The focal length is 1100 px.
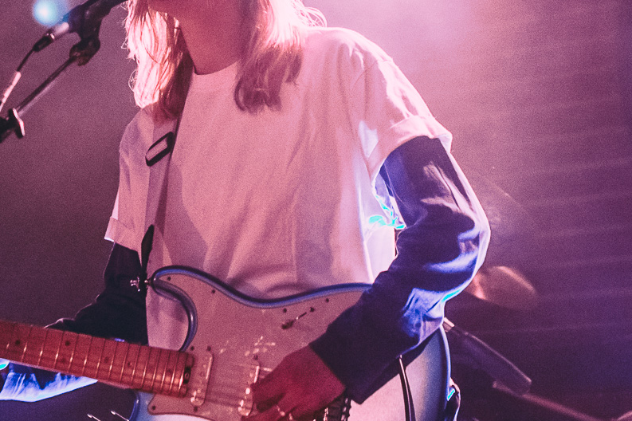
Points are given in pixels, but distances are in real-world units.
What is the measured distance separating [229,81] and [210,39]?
146 mm

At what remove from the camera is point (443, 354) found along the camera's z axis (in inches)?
96.7

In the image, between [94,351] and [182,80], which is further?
[182,80]

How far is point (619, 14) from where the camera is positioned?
5926 millimetres

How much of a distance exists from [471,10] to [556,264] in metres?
1.47

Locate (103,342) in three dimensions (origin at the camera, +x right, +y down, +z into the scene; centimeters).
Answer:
(-47, 29, 243)

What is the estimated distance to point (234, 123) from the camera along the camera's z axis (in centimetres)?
267

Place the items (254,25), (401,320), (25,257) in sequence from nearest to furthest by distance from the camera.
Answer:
(401,320) → (254,25) → (25,257)

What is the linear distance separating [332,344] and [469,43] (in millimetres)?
4319

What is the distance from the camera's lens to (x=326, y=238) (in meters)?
2.49

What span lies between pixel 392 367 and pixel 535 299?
10.1ft

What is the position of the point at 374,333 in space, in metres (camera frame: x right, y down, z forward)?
(0.11, 0.24, 2.25)

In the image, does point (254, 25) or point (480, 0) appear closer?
point (254, 25)

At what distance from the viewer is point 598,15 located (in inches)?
236

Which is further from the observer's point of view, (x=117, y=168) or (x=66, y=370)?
(x=117, y=168)

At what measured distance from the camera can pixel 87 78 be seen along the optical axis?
20.3 feet

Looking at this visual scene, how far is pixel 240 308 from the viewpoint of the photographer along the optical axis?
2.41m

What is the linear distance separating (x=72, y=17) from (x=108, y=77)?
13.3ft

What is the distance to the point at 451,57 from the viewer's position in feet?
20.9

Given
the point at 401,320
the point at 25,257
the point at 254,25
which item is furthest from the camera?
the point at 25,257

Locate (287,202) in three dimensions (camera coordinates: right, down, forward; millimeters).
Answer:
(-66, -18, 2520)

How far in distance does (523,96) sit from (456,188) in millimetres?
3881

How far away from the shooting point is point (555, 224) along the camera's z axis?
6.08m
